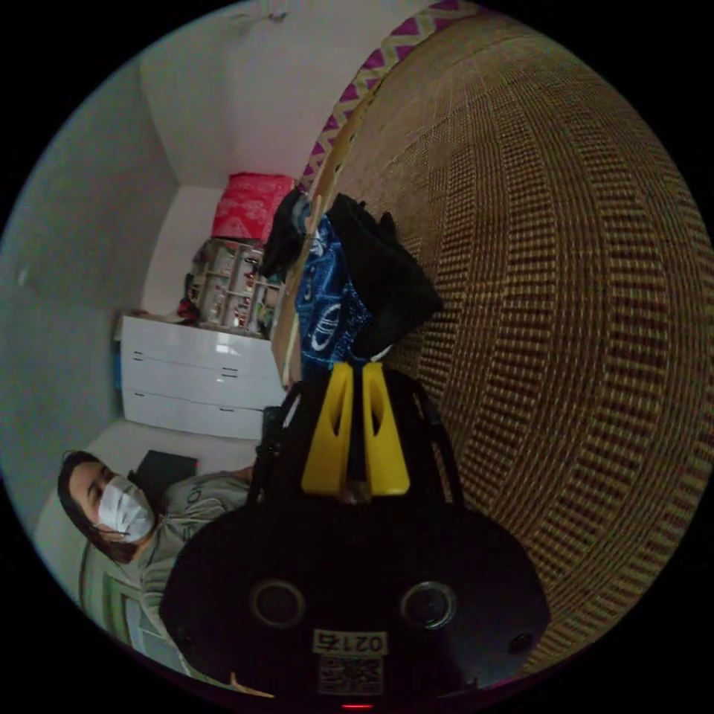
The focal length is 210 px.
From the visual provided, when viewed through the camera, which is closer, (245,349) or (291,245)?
(291,245)

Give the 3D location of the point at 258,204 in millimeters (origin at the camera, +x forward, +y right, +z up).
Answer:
(2426, -1499, 2378)

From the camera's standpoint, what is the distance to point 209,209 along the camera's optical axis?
252.6cm

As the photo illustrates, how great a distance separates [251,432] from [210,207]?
3.997 meters

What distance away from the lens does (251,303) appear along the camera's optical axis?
3.248 metres

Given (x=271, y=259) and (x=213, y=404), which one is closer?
(x=271, y=259)

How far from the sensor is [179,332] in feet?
7.695

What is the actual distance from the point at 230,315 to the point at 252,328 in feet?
1.492

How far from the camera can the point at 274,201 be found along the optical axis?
245.1cm

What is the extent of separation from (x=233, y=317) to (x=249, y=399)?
1.455 m

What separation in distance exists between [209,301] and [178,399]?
1.678 metres

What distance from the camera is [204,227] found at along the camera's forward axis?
2.576 meters

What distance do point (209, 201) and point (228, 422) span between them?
387.6cm

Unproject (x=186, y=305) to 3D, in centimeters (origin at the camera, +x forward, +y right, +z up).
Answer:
(261.4, -273.4, 91.8)

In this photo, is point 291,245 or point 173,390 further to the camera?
point 173,390

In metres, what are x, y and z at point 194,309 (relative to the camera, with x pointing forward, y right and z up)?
(2.711, -2.625, 0.866)

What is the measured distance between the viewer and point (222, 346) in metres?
2.695

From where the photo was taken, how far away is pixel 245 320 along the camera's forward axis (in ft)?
10.781

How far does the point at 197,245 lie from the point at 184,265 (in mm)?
402

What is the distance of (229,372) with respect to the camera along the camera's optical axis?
2.813m

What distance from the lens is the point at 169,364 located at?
2.344 meters
